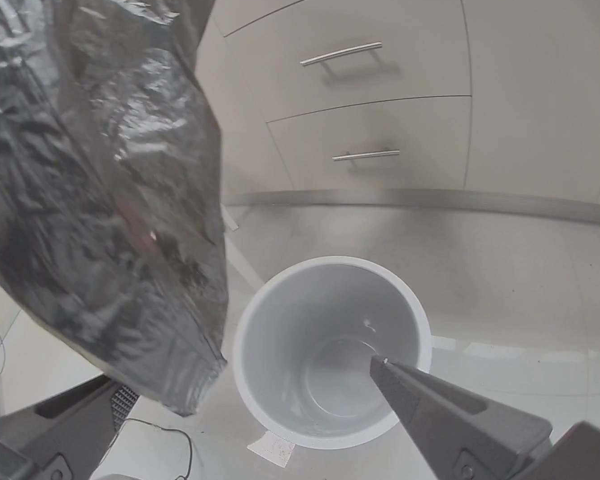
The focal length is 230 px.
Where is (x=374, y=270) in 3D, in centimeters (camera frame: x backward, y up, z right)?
(-29.4, -3.8, 9.5)

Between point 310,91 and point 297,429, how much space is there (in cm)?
56.8

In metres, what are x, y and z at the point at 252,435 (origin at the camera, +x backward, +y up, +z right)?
(-0.382, -0.403, -0.080)

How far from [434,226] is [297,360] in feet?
1.604

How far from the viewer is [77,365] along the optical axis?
0.589 meters

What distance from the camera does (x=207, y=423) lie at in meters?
0.411

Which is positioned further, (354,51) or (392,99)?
(392,99)

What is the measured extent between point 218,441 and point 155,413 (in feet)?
0.682

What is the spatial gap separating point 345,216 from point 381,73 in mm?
422

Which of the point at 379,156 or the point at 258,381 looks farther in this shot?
the point at 379,156

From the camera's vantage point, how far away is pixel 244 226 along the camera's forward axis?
2.802 feet

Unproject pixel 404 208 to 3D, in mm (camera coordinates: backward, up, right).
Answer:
(-675, 92, 312)

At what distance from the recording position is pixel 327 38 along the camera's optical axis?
13.90 inches

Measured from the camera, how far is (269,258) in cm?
70.9

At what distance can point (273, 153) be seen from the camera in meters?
0.615

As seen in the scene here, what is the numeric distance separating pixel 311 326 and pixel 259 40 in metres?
0.572

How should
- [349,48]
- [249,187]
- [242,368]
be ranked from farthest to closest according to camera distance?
[249,187] > [349,48] > [242,368]

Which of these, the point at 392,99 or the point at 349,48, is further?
the point at 392,99

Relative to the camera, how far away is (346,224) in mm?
707

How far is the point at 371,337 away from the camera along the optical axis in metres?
0.432

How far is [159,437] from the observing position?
39.4cm

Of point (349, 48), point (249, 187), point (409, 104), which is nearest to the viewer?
point (349, 48)

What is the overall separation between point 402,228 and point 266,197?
1.604 feet
